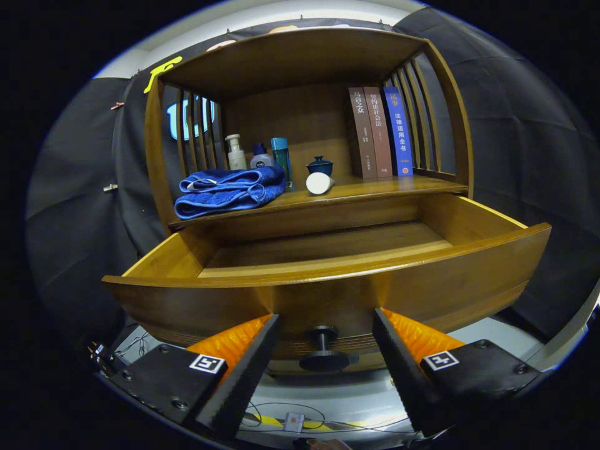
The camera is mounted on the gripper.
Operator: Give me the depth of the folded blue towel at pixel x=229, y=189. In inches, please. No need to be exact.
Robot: Looks like 12 inches.
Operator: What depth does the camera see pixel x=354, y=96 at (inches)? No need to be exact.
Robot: About 14 inches.
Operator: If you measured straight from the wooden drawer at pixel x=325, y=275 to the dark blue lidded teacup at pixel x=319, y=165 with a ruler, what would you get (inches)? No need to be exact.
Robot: Roughly 16 inches in a straight line.
